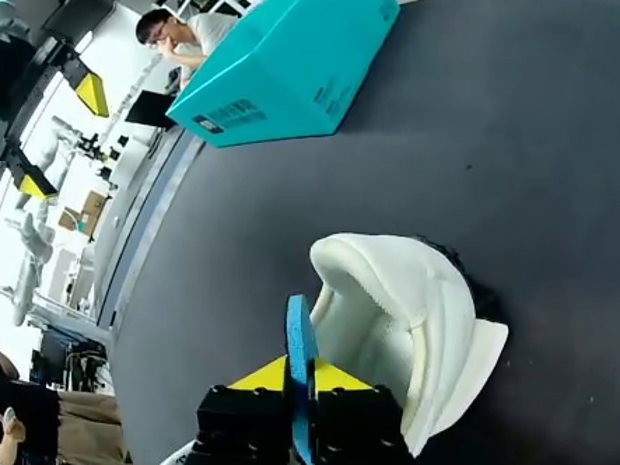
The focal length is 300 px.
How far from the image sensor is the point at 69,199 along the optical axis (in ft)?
10.184

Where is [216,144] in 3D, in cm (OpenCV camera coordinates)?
(-19.4, -18.5, 57.5)

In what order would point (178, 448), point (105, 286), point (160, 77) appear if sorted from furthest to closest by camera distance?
point (160, 77) → point (105, 286) → point (178, 448)

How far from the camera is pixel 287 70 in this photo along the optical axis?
0.278 meters

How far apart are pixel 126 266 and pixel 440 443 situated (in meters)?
1.168

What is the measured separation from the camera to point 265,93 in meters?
0.310

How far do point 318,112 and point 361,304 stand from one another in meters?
0.256

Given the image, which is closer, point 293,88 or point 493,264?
point 493,264

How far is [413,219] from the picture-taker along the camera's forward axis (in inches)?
8.83

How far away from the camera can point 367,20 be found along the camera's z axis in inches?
13.23

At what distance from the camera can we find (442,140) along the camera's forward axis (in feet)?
0.768

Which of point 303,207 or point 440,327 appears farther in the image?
point 303,207

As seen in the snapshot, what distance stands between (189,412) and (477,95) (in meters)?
0.485

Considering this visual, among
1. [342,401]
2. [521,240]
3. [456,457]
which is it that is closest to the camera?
[342,401]

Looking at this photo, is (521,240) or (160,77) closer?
(521,240)

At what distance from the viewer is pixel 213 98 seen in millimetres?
371

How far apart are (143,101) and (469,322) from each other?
134.9 centimetres

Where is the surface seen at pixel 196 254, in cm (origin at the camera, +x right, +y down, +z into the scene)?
(-18.6, 3.4, 45.6)

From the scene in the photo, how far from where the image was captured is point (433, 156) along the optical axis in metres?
0.235

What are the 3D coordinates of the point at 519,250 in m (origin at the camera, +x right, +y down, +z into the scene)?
(0.138, 0.009, 0.158)

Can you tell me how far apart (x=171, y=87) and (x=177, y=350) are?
14.464ft

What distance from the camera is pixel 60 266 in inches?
126.27

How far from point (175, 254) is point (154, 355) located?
0.197 meters
